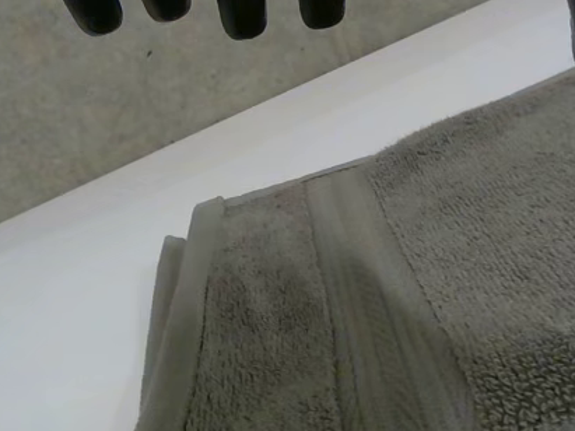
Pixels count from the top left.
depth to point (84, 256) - 391mm
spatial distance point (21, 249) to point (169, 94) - 247mm
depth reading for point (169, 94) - 616mm
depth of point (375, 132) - 395mm
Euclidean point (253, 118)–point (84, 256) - 254mm
